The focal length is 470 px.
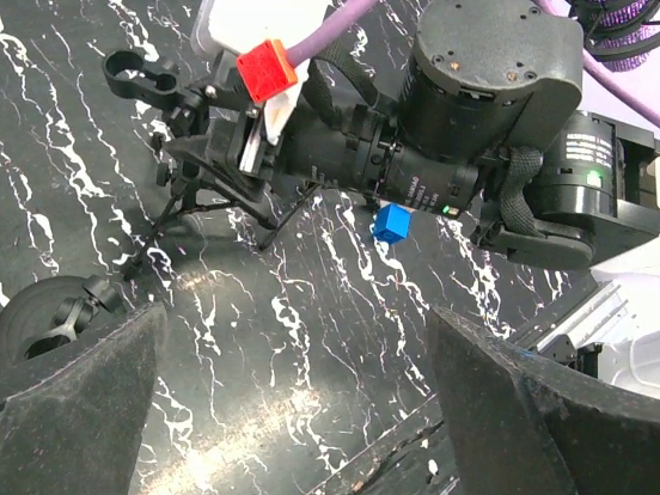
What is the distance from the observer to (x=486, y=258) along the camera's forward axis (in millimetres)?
716

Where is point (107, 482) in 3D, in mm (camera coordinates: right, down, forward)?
(-51, 54, 102)

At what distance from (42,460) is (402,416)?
1.769 feet

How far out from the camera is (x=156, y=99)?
31.0 cm

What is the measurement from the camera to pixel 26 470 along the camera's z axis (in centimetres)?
7.1

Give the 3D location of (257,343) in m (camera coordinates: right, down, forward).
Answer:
(-0.079, 0.105, 0.504)

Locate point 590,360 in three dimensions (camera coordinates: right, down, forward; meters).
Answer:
(0.328, 0.143, 0.605)

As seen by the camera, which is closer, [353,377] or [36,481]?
[36,481]

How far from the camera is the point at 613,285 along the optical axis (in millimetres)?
854

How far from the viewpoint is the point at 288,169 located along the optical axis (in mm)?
274

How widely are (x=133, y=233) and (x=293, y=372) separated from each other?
0.227 m

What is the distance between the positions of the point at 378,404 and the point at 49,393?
517 mm

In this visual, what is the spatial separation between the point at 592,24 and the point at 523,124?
15.0 cm

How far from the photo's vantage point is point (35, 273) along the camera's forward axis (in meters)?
0.416

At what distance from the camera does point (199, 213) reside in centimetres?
51.2

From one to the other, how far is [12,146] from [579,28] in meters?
0.474

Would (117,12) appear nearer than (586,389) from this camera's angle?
No

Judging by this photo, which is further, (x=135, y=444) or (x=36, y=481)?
(x=135, y=444)

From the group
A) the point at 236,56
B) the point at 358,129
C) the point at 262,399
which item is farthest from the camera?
the point at 262,399

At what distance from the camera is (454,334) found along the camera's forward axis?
0.414ft

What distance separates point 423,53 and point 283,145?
0.099m

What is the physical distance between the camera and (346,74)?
0.237 m

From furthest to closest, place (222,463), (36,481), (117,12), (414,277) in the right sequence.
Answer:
(414,277) > (117,12) > (222,463) > (36,481)
